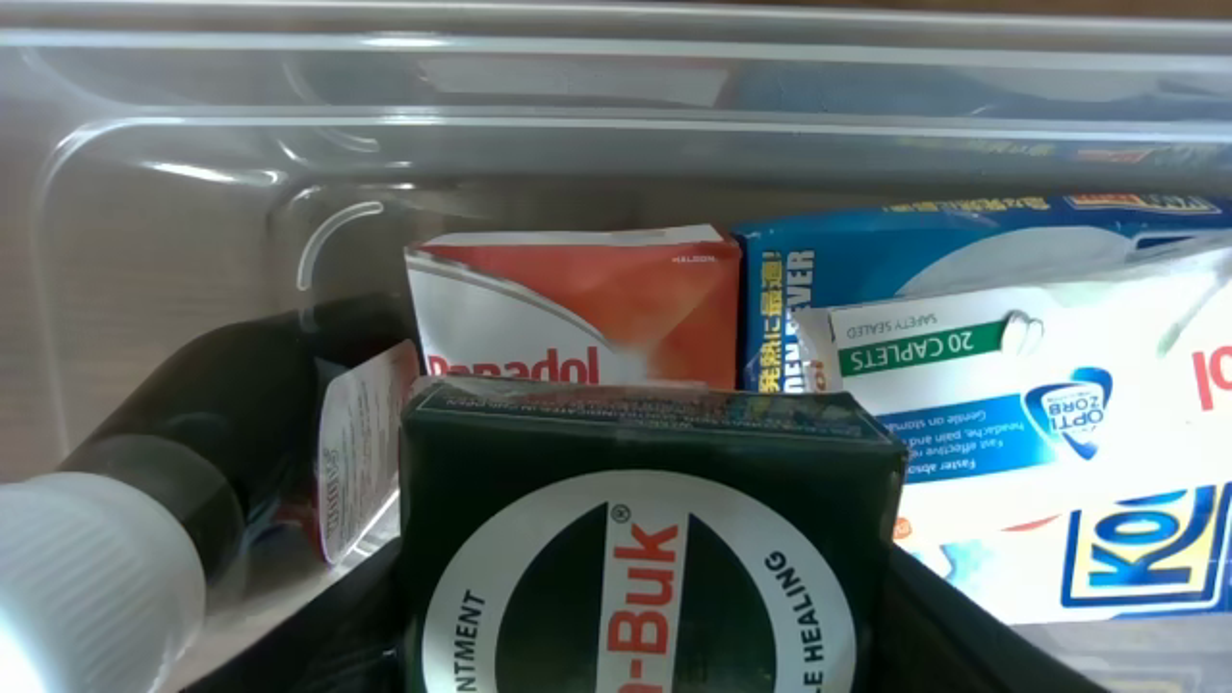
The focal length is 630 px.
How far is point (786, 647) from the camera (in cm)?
7.8
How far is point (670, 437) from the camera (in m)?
0.07
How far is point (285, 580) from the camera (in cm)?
10.2
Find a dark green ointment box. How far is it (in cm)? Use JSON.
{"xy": [647, 526], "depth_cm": 7.5}
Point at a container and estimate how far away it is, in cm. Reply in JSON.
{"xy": [220, 118], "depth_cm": 15.7}
